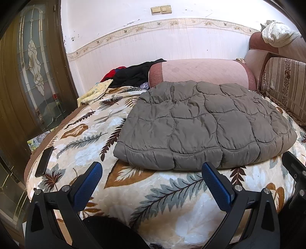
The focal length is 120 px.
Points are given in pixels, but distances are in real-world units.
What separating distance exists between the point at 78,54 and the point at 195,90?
50.59 inches

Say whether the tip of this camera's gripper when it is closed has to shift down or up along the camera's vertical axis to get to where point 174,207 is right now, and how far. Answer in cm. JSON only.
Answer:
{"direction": "down", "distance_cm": 11.3}

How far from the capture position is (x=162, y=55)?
0.858 m

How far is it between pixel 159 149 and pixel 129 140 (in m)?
0.067

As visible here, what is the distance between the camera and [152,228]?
0.153 meters

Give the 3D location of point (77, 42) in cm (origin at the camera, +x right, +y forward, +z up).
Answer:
(-80.0, 80.9, 91.7)

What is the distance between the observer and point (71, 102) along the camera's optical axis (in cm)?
102.1

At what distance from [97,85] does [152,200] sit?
93.5 centimetres

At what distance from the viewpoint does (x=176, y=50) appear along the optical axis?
816 mm

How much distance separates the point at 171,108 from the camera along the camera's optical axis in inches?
11.97

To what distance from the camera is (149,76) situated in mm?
778

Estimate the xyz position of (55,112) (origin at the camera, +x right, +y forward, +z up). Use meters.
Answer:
(-0.923, 0.832, 0.150)

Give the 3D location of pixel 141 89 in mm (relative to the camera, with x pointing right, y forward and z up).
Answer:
(-70, 762, 263)

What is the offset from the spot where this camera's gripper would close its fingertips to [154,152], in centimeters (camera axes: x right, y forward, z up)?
(0.5, 8.9, -1.1)

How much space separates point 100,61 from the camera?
3.070 feet

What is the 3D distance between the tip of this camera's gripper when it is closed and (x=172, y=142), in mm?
99

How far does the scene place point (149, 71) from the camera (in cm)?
77.9

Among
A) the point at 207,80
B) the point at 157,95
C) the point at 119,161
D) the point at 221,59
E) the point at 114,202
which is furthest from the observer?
the point at 221,59

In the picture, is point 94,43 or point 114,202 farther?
point 94,43

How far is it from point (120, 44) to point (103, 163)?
1014 mm

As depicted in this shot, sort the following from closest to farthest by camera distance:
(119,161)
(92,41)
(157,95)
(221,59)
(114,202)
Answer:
(114,202) → (119,161) → (157,95) → (221,59) → (92,41)

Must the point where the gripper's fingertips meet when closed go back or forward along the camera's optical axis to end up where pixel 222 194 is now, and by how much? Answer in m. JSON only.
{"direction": "back", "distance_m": 0.067}

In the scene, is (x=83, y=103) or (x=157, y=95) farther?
(x=83, y=103)

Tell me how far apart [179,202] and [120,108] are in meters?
0.542

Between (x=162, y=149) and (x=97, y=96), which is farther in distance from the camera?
(x=97, y=96)

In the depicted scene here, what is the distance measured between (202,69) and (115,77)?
66.0cm

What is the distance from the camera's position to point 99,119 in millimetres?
555
